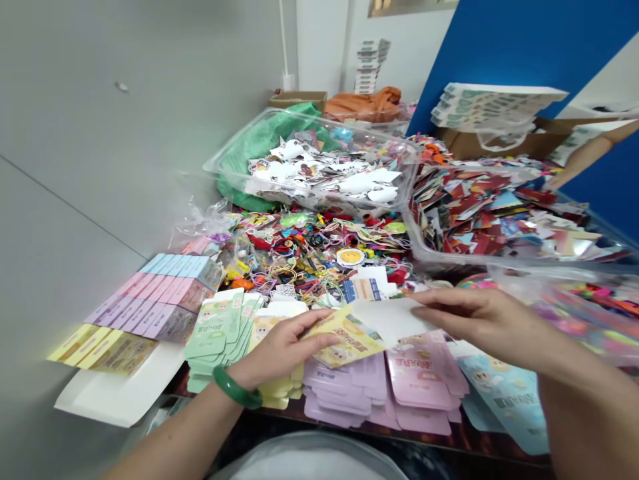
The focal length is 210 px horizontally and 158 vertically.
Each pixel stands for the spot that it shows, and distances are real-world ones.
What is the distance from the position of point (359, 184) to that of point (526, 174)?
1.631 ft

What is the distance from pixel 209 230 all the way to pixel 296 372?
1.393 ft

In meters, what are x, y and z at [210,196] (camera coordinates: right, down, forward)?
(-0.330, -0.173, 0.594)

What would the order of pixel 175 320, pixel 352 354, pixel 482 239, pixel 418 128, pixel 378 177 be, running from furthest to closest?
pixel 418 128, pixel 378 177, pixel 482 239, pixel 175 320, pixel 352 354

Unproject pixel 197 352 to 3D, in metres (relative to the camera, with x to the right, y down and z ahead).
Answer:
(-0.191, 0.232, 0.292)

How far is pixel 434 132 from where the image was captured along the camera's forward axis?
3.622 ft

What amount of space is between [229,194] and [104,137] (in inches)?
41.08

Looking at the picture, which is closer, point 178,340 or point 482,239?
point 178,340

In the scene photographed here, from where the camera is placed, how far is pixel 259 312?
0.352 m

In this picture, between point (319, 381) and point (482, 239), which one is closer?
point (319, 381)

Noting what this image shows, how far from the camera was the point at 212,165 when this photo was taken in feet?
1.454

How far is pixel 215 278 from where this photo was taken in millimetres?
417

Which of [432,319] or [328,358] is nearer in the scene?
[432,319]

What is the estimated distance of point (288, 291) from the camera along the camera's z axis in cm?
40.0

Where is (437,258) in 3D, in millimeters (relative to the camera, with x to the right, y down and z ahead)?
(203, 44, 403)

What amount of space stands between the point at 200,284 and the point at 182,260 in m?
0.083

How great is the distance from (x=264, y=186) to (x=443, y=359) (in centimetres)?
57.5

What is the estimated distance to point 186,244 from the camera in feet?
1.565

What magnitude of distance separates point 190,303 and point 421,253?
0.433 m

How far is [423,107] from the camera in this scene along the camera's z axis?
101.8 cm

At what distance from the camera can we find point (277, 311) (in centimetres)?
35.0

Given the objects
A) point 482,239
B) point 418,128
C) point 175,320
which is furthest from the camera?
point 418,128

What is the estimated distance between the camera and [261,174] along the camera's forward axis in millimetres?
565
